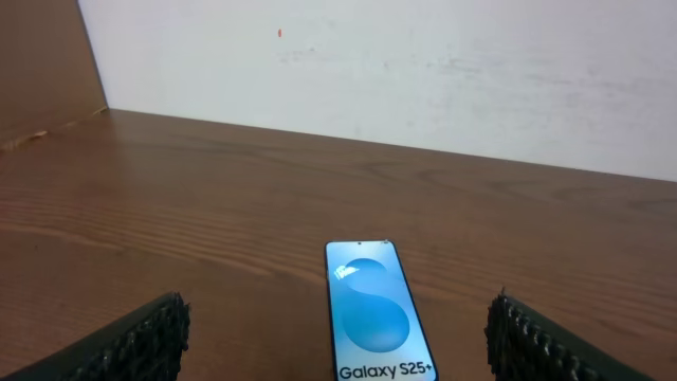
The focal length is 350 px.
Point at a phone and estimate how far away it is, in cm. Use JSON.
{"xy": [379, 343], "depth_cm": 26.5}
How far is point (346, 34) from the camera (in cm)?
53.7
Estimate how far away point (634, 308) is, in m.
0.325
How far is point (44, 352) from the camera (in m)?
0.247
